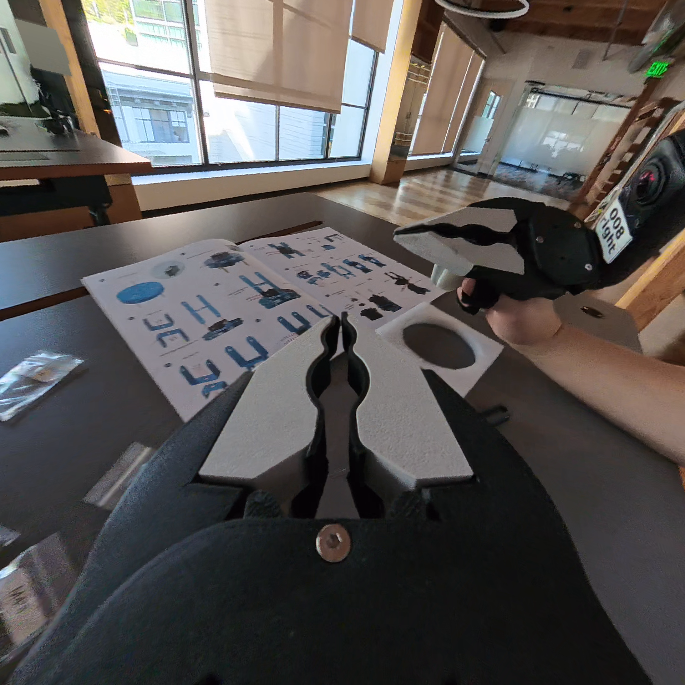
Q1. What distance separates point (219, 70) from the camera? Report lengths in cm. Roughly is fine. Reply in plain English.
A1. Approximately 307 centimetres.

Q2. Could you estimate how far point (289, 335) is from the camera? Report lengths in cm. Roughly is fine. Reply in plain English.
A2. 31 centimetres, roughly.

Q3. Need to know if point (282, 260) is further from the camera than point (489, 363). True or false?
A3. true

